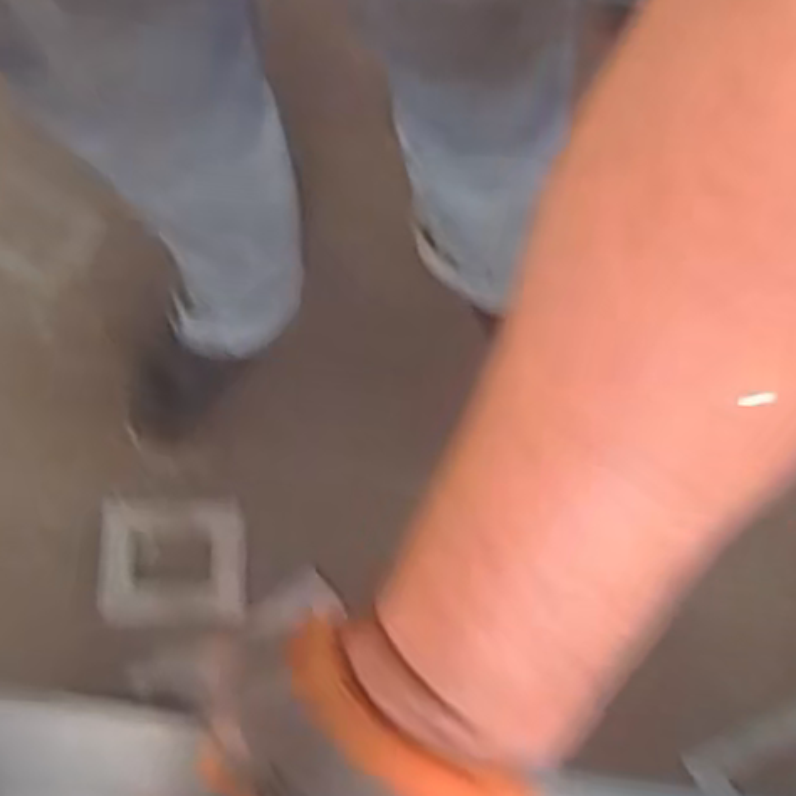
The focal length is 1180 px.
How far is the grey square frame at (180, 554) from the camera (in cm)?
122.3
